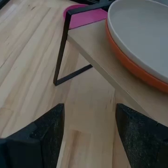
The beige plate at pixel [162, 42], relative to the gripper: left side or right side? Right
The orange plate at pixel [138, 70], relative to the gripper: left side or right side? Right
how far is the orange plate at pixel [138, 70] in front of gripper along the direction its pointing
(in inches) 3.1 in
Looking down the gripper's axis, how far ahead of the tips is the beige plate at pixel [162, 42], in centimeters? 15.7 cm
